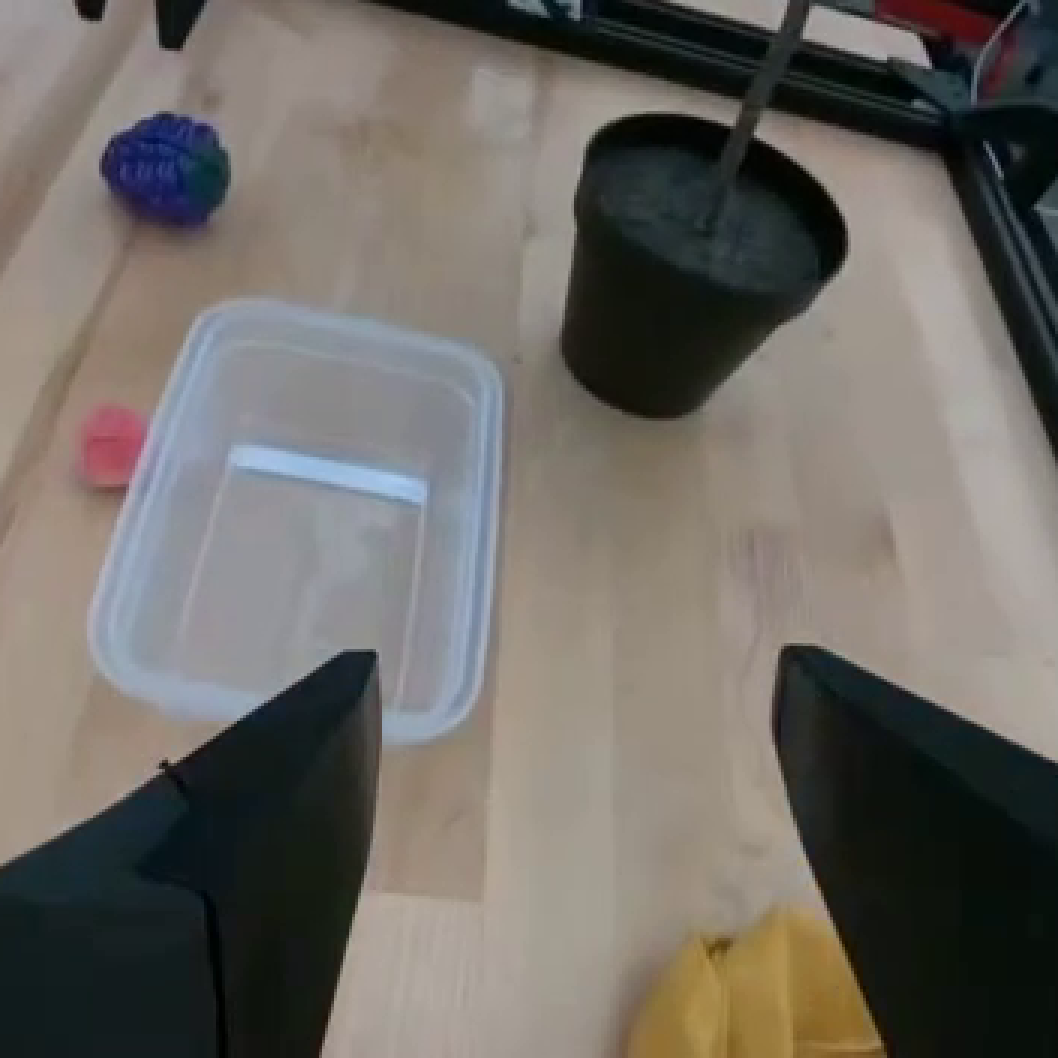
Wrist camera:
Planning a pinch grasp: is the purple bumpy fruit at (x=166, y=160) narrower than the 28mm finger gap? No
From the camera, how far is the purple bumpy fruit at (x=166, y=160)? ~437mm
